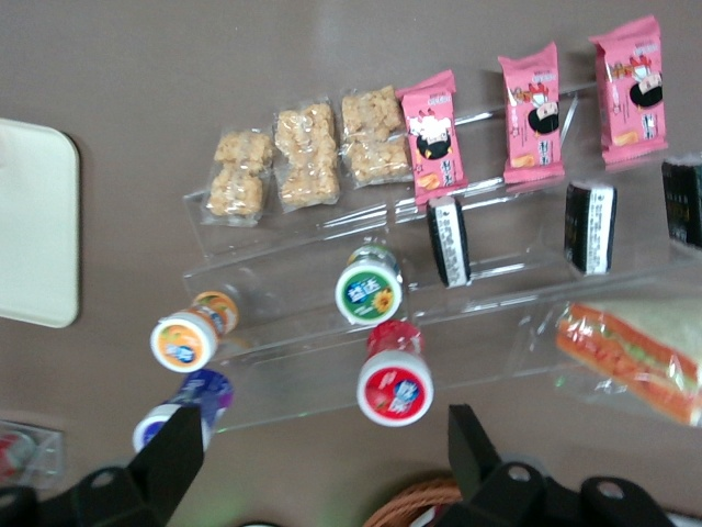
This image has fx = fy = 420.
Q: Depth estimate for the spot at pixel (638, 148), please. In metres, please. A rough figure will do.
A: 0.41 m
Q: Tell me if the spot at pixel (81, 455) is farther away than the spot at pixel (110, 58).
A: Yes
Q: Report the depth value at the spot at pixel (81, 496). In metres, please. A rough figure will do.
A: 0.09 m
